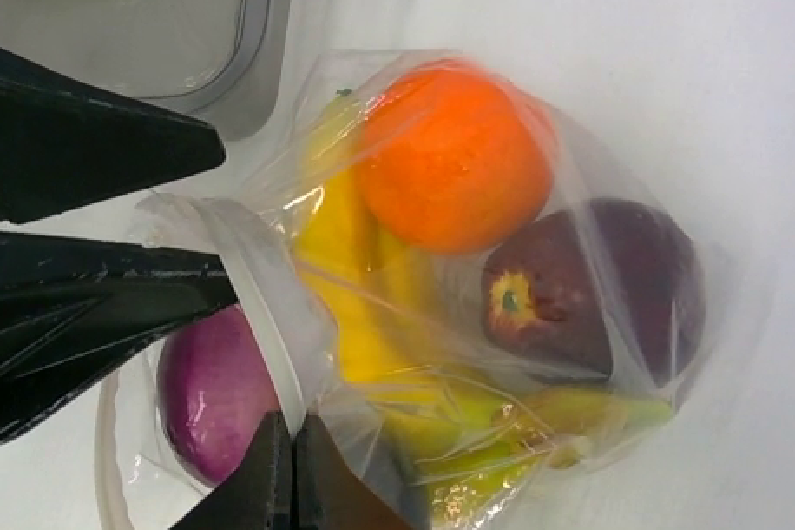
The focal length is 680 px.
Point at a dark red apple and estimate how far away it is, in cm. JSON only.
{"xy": [544, 313], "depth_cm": 24.1}
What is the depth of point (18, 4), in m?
0.438
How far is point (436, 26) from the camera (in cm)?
35.1
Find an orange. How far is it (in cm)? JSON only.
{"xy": [455, 174], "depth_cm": 24.2}
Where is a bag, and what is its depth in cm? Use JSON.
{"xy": [462, 287], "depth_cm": 25.9}
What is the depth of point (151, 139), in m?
0.179
